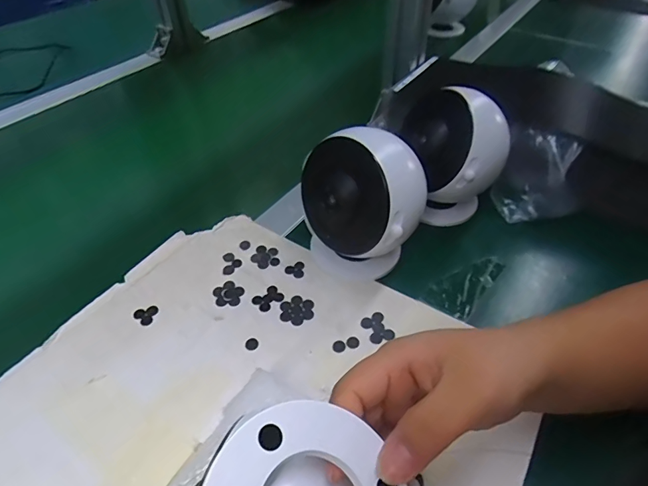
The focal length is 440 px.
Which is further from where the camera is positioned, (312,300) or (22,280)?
(22,280)

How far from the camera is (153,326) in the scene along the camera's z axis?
36.3 cm

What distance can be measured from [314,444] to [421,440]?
0.044 metres

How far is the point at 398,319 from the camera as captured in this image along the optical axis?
365mm

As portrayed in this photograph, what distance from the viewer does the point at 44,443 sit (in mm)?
300

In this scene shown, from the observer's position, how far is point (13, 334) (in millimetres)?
1062

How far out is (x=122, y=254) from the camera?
1144 millimetres

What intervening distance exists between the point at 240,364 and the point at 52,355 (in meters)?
0.142

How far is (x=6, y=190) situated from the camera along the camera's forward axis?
103.2 cm

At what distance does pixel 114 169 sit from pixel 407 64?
2.710 feet

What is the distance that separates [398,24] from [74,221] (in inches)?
36.86

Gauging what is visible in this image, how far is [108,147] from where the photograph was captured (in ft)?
3.514

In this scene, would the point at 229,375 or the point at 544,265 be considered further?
the point at 544,265

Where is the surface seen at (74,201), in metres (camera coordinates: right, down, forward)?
(-0.618, -0.103, 1.099)

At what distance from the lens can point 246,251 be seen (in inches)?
16.56

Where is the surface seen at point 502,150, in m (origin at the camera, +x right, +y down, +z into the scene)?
(0.170, -0.088, 0.410)

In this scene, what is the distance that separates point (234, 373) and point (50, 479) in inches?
5.02

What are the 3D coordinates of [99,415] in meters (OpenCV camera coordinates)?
(-0.157, 0.121, 0.310)

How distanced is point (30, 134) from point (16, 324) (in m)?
0.452

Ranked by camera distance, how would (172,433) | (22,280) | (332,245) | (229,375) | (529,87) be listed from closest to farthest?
1. (172,433)
2. (229,375)
3. (332,245)
4. (529,87)
5. (22,280)

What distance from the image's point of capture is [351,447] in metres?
0.184

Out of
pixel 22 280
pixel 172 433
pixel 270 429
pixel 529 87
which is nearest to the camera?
pixel 270 429

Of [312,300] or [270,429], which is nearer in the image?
[270,429]
